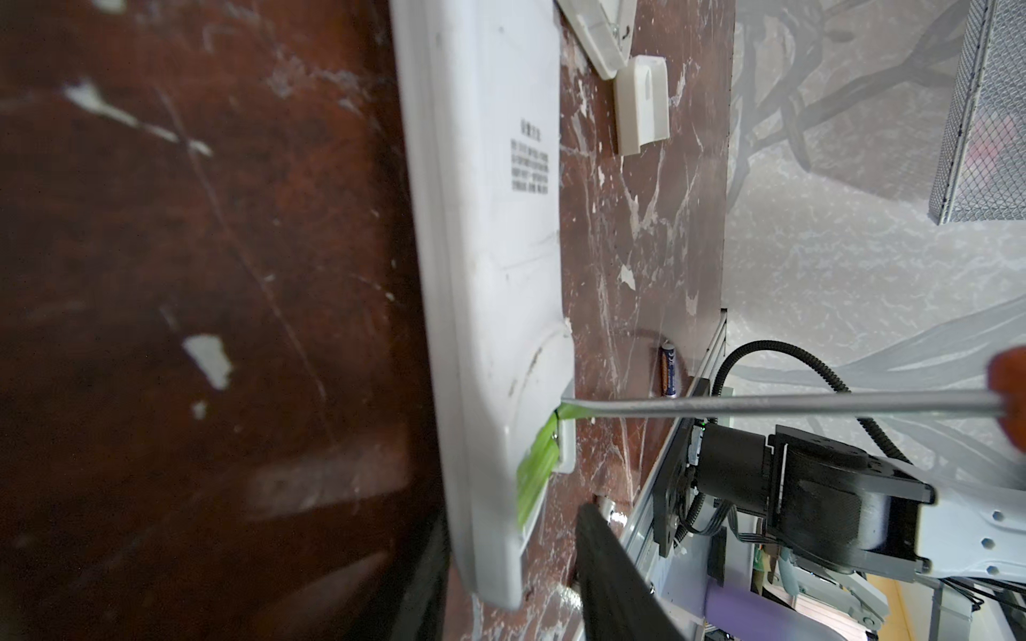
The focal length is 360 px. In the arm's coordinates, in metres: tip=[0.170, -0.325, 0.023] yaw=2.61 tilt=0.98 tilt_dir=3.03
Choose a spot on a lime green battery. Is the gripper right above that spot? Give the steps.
Lime green battery: pixel (536, 471)
Where the gripper would land: (460, 503)
Offset right in the picture ≈ 0.004 m
Offset up in the picture ≈ 0.014 m
Picture right, in the arm's axes = (cos(yaw), sin(yaw)) = (cos(2.61), sin(2.61)) = (-0.862, 0.507)
Picture up, in the arm's axes = (-sin(yaw), cos(yaw)) = (-0.507, -0.862)
Move = offset right · picture right + offset up · picture up = 0.004 · (-0.862, 0.507) + 0.014 · (-0.507, -0.862) = (-0.011, -0.010) m
Target = tip + move = (0.170, -0.325) + (-0.011, -0.010) = (0.159, -0.335) m
Distance to move = √((-0.011)² + (-0.010)²) = 0.015 m
Lined up (within 0.02 m)? 0.015 < 0.02, so yes
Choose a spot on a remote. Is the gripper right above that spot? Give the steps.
Remote: pixel (488, 222)
Where the gripper would land: (460, 503)
Offset right in the picture ≈ -0.015 m, after correcting for the viewing angle (in raw pixels, the point is right of the landing spot)
Offset up in the picture ≈ 0.071 m
Picture right, in the arm's axes = (cos(yaw), sin(yaw)) = (cos(2.61), sin(2.61)) = (-0.862, 0.507)
Picture up, in the arm's axes = (-sin(yaw), cos(yaw)) = (-0.507, -0.862)
Move = offset right · picture right + offset up · picture up = -0.015 · (-0.862, 0.507) + 0.071 · (-0.507, -0.862) = (-0.023, -0.069) m
Target = tip + move = (0.170, -0.325) + (-0.023, -0.069) = (0.147, -0.394) m
Distance to move = √((-0.023)² + (-0.069)²) = 0.073 m
Lined up (within 0.02 m)? 0.073 ≥ 0.02, so no
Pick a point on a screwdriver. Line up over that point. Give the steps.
Screwdriver: pixel (778, 405)
Where the gripper would land: (460, 503)
Offset right in the picture ≈ 0.041 m
Offset up in the picture ≈ 0.030 m
Picture right, in the arm's axes = (cos(yaw), sin(yaw)) = (cos(2.61), sin(2.61)) = (-0.862, 0.507)
Picture up, in the arm's axes = (-sin(yaw), cos(yaw)) = (-0.507, -0.862)
Move = offset right · picture right + offset up · picture up = 0.041 · (-0.862, 0.507) + 0.030 · (-0.507, -0.862) = (-0.051, -0.005) m
Target = tip + move = (0.170, -0.325) + (-0.051, -0.005) = (0.119, -0.330) m
Distance to move = √((-0.051)² + (-0.005)²) = 0.051 m
Lined up before moving (within 0.02 m)? 0.051 ≥ 0.02, so no
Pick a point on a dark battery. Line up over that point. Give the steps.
Dark battery: pixel (668, 370)
Where the gripper would land: (460, 503)
Offset right in the picture ≈ 0.218 m
Offset up in the picture ≈ -0.006 m, after correcting for the viewing angle (in raw pixels, the point is above the landing spot)
Picture right, in the arm's axes = (cos(yaw), sin(yaw)) = (cos(2.61), sin(2.61)) = (-0.862, 0.507)
Picture up, in the arm's axes = (-sin(yaw), cos(yaw)) = (-0.507, -0.862)
Move = offset right · picture right + offset up · picture up = 0.218 · (-0.862, 0.507) + (-0.006) · (-0.507, -0.862) = (-0.185, 0.116) m
Target = tip + move = (0.170, -0.325) + (-0.185, 0.116) = (-0.015, -0.209) m
Distance to move = √((-0.185)² + 0.116²) = 0.218 m
Lined up before moving (within 0.02 m)? 0.218 ≥ 0.02, so no
